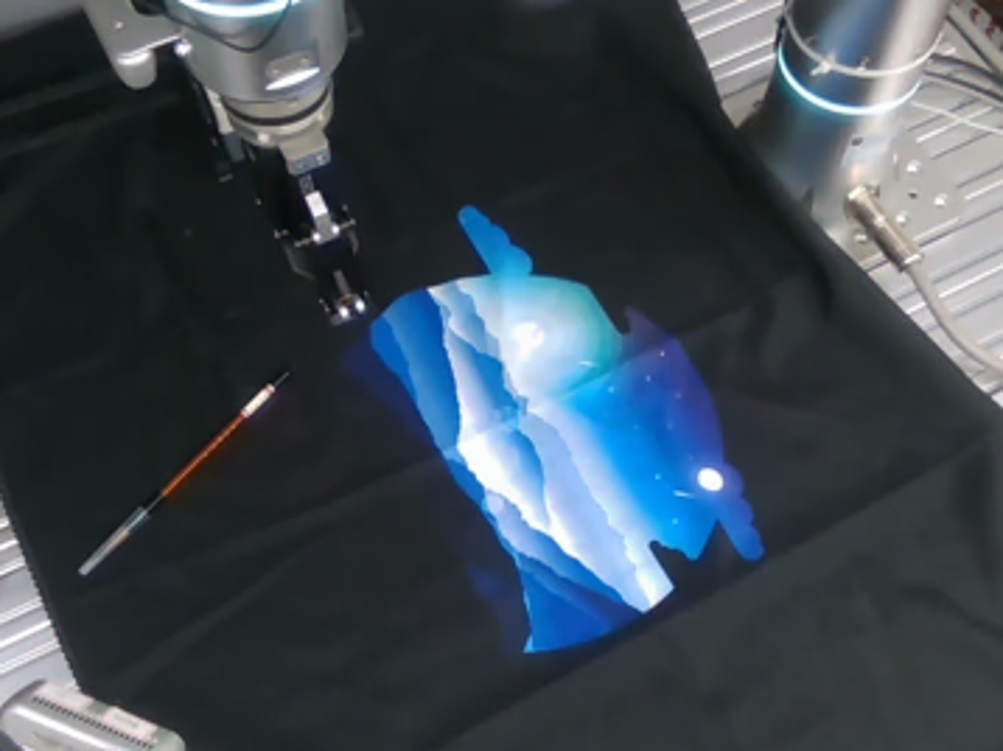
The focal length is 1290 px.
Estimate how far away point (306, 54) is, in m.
0.73
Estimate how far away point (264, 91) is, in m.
0.74
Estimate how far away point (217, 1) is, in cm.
67.5
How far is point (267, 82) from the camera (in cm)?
73.1
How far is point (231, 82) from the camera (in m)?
0.73
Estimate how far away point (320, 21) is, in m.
0.72
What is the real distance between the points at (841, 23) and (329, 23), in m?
0.47
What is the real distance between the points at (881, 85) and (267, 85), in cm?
55.0
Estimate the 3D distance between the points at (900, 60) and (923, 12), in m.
0.05
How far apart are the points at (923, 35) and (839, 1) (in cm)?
7.7
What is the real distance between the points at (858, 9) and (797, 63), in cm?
9.1
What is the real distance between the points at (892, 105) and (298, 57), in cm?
57.0
